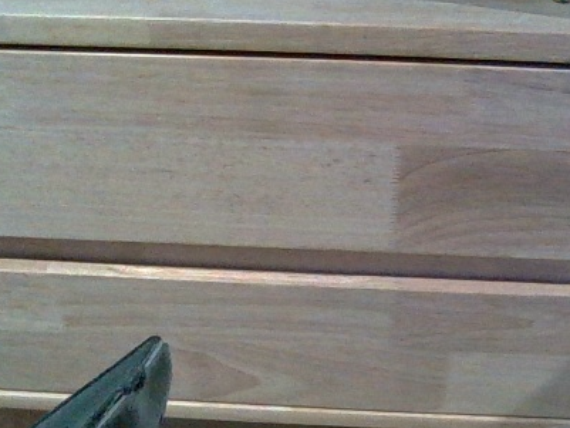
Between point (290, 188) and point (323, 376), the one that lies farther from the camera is point (323, 376).
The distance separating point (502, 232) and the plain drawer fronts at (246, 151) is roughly 17.9 cm.
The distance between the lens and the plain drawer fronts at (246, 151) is 36.9 cm.
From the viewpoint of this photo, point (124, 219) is 41.0 cm away.
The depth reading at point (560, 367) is 42.2 cm.
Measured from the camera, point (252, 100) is 35.1 cm away.
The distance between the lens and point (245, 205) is 38.9 cm.
